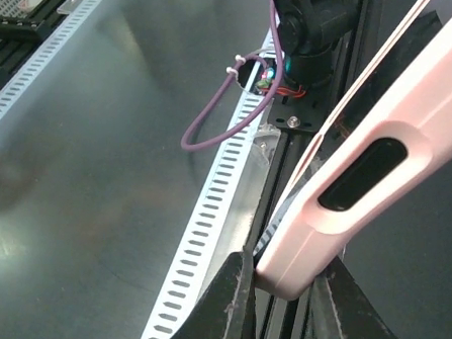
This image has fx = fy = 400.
Operator: How far to go forward till I'm level with the perforated white rail at x=179, y=291?
a: 0.215m
b: 0.127m
Robot: a
Operator: how to center the jaws on the black side button at x=383, y=155? left or right, up or down, how much
a: right 0.016m, up 0.041m
b: right 0.016m, down 0.041m
Robot: a
Operator: Which way to the perforated white rail at x=179, y=291 from the tool tip, left or right?
a: right
b: left
Robot: b
